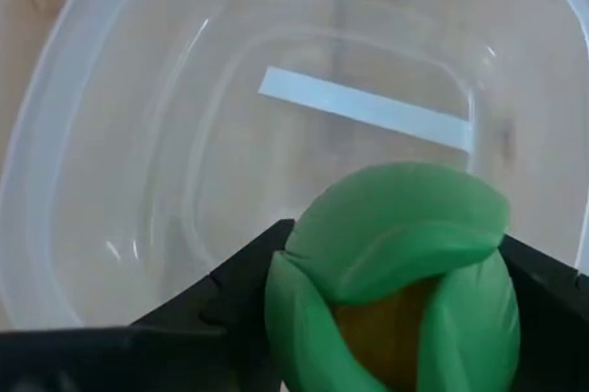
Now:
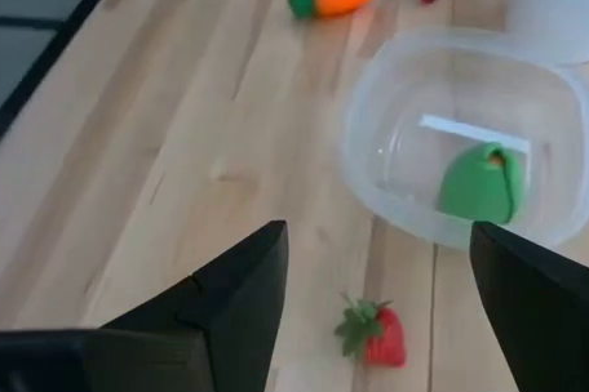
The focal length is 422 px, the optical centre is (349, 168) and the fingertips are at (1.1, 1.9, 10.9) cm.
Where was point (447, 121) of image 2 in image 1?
[316, 83]
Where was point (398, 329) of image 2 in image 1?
out of view
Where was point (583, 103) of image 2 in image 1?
out of view
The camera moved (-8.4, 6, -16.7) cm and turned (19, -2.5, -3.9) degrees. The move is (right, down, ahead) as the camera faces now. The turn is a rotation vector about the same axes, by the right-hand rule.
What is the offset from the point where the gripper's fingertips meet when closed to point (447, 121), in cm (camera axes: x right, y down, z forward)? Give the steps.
Match in image 1: (316, 83)
Lens distortion: small
Corrected for the turn = (316, 83) rotated by (-19, 2.5, 3.9) degrees = (336, 223)
Shift in x = 336 - 447 = -111 px
Pixels from centre = 336 - 349 = -13 px
Depth = (focal length * move right - pixels from centre * move ahead) / shift = (422 * (-8.4) - (-13) * (-16.7)) / (-111) = (-3544.8 - 217.1) / (-111) = -3761.9 / (-111) = 33.9 cm
Right of the camera = (x - centre x) * depth / focal length = (447 - 349) * 33.9 / 422 = 7.9 cm
Down from the camera = (y - centre y) * depth / focal length = (121 - 168) * 33.9 / 422 = -3.8 cm
From the fingertips = (right, down, depth) - fingertips = (7.9, -3.8, 33.9) - (1.1, 1.9, 10.9) = (6.8, -5.7, 23.0) cm
Is that point where the fingertips would close? no
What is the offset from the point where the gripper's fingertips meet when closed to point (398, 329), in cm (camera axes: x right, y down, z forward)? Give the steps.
Match in image 1: out of view, so can't triangulate
Estimated depth ~ 23.9 cm
Right of the camera = (x - centre x) * depth / focal length = (398 - 349) * 23.9 / 422 = 2.8 cm
Down from the camera = (y - centre y) * depth / focal length = (329 - 168) * 23.9 / 422 = 9.1 cm
From the fingertips = (right, down, depth) - fingertips = (2.8, 9.1, 23.9) - (1.1, 1.9, 10.9) = (1.7, 7.2, 13.0) cm
Is that point where the fingertips would close? no
